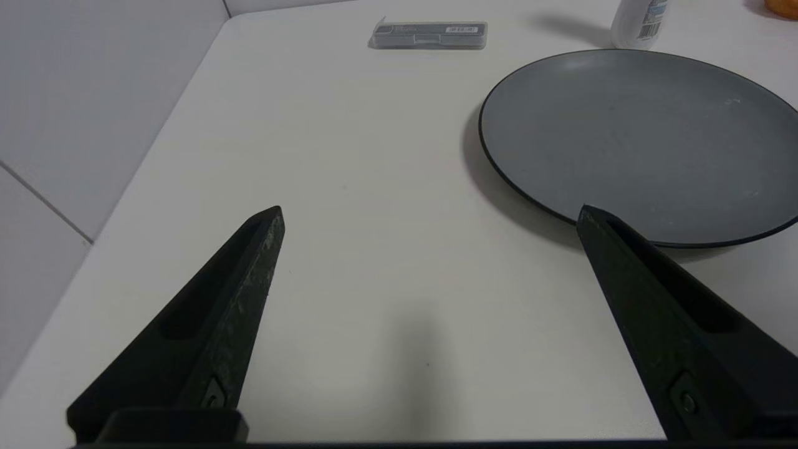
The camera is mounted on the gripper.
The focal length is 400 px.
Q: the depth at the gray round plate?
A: 11.6 inches.
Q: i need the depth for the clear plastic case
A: 17.0 inches.
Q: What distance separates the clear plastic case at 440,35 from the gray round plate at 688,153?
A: 10.4 inches.
